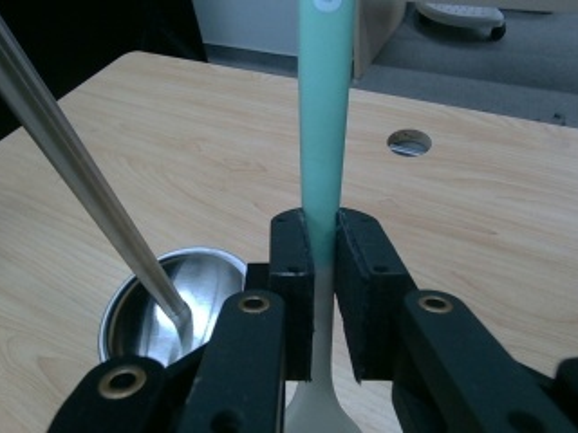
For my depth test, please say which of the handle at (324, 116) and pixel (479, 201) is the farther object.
pixel (479, 201)
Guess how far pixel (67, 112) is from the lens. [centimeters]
60.5 cm
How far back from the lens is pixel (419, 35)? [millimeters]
1844 mm
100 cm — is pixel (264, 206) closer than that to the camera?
yes
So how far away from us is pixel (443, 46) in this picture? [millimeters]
1755 mm
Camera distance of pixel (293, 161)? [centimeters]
46.2 cm
